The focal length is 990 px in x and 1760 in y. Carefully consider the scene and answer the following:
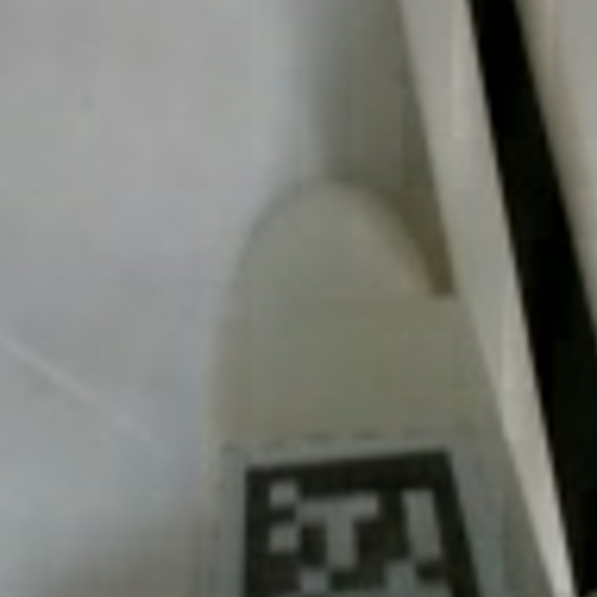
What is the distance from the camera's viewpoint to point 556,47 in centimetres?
11.6

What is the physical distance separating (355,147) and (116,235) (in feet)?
0.114

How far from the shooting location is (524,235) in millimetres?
139

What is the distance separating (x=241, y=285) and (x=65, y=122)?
0.027 metres

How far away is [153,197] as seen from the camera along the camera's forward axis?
0.141 m

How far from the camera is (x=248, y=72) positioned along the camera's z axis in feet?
0.452

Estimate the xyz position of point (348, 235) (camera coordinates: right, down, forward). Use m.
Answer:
(0.007, -0.005, 0.131)

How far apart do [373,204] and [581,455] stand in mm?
38

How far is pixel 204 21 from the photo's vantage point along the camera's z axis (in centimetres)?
13.7

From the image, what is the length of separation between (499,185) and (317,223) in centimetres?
2.6

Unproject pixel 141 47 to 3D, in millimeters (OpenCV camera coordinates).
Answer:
(-22, -19, 137)

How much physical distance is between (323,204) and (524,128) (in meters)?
0.028

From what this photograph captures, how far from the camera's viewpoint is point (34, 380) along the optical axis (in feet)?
0.477

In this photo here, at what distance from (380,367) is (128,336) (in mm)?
54

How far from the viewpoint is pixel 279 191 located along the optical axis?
0.141 m

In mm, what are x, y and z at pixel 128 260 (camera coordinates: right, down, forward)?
(-24, -3, 143)

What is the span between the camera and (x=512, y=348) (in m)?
0.125

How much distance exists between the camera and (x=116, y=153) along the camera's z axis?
0.140 meters
